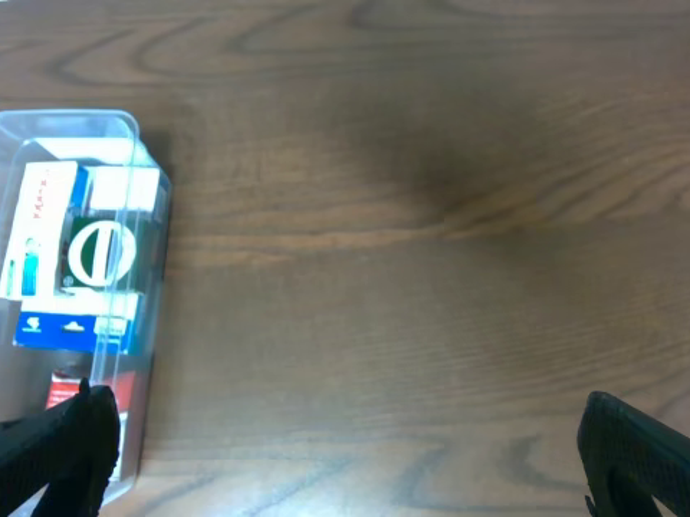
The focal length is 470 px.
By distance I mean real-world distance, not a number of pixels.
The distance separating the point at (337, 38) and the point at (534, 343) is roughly 368 millimeters.
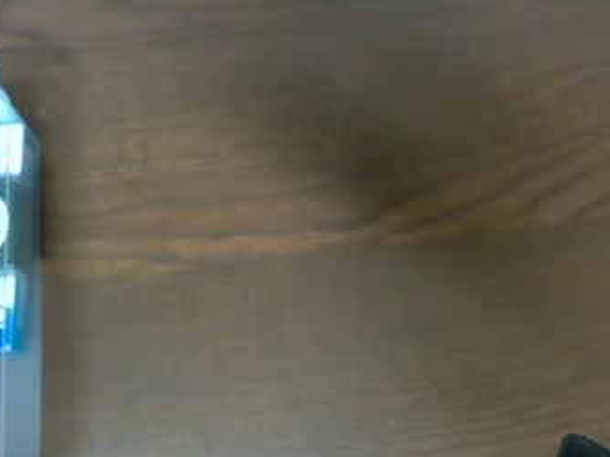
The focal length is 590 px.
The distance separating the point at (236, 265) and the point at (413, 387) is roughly 152 millimeters.
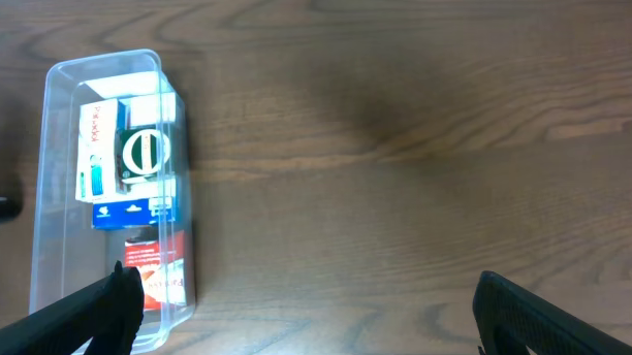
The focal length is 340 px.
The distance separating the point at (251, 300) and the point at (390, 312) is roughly 165 millimeters.
